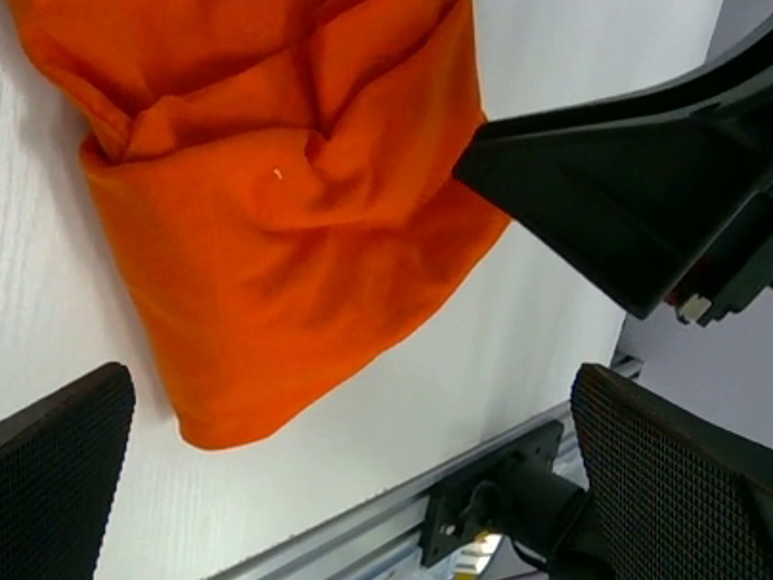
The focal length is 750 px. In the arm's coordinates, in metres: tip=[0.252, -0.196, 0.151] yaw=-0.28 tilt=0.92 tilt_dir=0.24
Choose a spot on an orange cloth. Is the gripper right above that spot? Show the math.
Orange cloth: pixel (247, 12)
Going straight down, the gripper lands at: (10, 217)
Error right in the picture ≈ 0.085 m
Error up in the picture ≈ 0.054 m
Picture right, in the arm's axes = (cos(yaw), sin(yaw)) = (cos(-0.28), sin(-0.28)) = (0.961, -0.276)
Picture up, in the arm's axes = (-sin(yaw), cos(yaw)) = (0.276, 0.961)
Move = error right × picture right + error up × picture up = 0.085 × (0.961, -0.276) + 0.054 × (0.276, 0.961) = (0.097, 0.028) m
Target = tip + move = (0.252, -0.196) + (0.097, 0.028) = (0.349, -0.168) m
Distance to move = √(0.097² + 0.028²) = 0.101 m
Lined up (within 0.02 m)? 0.101 ≥ 0.02, so no
